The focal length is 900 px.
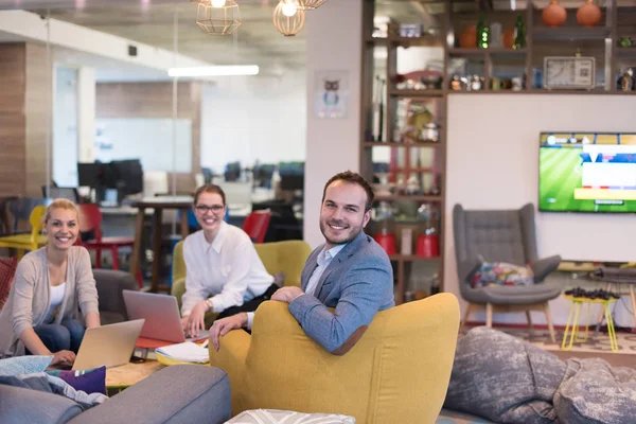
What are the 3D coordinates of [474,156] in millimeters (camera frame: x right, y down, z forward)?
(1341, -477, 7734)

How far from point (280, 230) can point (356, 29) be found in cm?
210

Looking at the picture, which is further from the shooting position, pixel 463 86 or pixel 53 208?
pixel 463 86

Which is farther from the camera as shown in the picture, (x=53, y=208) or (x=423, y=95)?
(x=423, y=95)

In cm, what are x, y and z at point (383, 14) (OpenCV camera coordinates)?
(58, -176, 802)

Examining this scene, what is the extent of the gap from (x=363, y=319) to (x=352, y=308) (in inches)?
1.9

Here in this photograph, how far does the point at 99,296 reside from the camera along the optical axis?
16.9 feet

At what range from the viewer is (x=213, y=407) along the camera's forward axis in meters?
2.69

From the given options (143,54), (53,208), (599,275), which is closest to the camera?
(53,208)

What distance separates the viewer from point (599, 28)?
298 inches

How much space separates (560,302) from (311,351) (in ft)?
16.8

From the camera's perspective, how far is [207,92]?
891cm

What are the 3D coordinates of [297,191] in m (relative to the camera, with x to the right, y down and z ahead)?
(-0.20, -0.20, 8.64)

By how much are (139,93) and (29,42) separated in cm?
120

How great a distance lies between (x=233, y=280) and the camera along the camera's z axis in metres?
4.78

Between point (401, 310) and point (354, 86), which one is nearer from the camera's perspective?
point (401, 310)

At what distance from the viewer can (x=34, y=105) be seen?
29.5ft

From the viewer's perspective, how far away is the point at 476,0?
782cm

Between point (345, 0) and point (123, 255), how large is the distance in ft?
11.6

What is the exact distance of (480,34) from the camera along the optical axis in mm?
7742

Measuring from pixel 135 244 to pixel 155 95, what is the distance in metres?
1.52

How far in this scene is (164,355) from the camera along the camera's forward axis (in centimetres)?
364

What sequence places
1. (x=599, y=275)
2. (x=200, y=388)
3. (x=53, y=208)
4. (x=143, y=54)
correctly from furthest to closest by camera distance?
1. (x=143, y=54)
2. (x=599, y=275)
3. (x=53, y=208)
4. (x=200, y=388)
